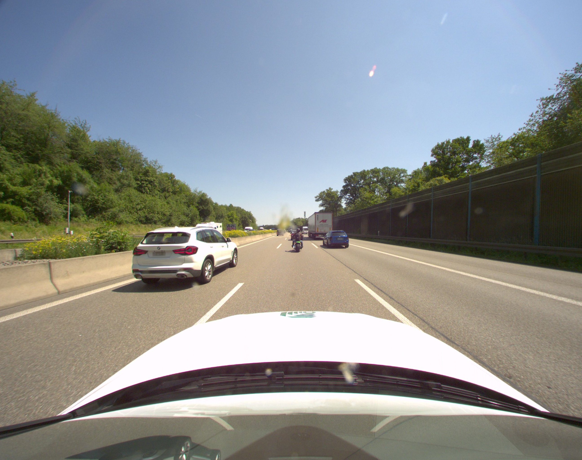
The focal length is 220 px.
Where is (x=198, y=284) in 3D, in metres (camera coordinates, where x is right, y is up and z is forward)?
(-2.61, -1.48, 5.90)

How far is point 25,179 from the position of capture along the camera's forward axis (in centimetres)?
2723

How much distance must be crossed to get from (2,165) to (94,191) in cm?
983

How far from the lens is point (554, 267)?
26.5 ft

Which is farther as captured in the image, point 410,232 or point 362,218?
point 362,218

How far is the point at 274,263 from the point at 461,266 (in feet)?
25.3

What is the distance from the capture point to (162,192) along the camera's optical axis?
68.2m

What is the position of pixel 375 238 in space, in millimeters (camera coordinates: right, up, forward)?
(10633, -1245, 28851)

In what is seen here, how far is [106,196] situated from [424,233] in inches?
1920

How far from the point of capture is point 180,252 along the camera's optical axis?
5193 millimetres

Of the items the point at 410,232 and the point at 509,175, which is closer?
the point at 509,175

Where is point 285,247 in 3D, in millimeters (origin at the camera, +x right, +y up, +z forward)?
(-852, -1646, 19076)

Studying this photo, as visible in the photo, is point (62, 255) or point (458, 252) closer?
point (62, 255)

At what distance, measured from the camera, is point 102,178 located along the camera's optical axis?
4236cm

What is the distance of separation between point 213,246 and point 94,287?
10.9 ft

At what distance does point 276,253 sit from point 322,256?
3347mm

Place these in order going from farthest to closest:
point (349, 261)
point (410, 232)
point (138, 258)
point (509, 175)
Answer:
point (410, 232)
point (509, 175)
point (349, 261)
point (138, 258)

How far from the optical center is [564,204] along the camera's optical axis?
945 centimetres

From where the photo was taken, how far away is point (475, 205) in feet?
46.5

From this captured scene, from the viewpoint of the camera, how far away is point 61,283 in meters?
5.57

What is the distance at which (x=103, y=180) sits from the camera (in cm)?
4215

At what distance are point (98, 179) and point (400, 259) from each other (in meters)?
54.8

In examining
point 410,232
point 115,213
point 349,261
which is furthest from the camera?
point 115,213
